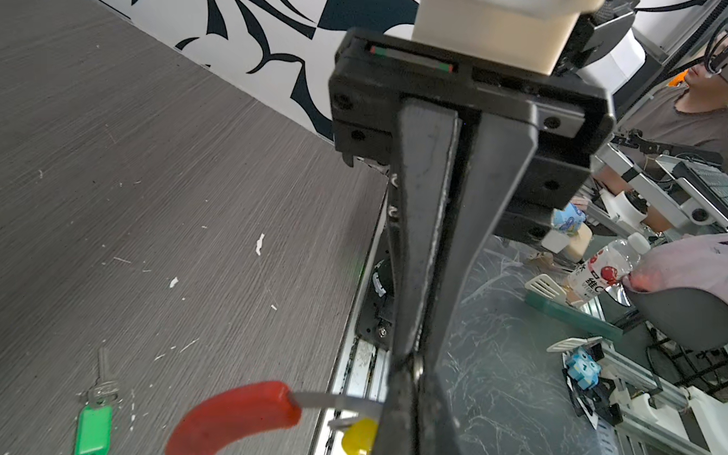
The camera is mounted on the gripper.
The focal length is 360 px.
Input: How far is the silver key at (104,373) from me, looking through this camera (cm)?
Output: It's 39 cm away.
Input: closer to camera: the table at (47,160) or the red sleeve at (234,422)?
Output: The red sleeve is the nearer one.
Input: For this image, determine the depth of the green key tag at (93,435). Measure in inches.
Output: About 14 in.
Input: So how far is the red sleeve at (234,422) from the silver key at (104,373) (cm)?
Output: approx 34 cm
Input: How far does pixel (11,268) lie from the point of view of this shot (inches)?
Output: Roughly 16 in from the viewpoint.
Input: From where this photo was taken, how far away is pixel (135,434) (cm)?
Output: Around 37 cm.
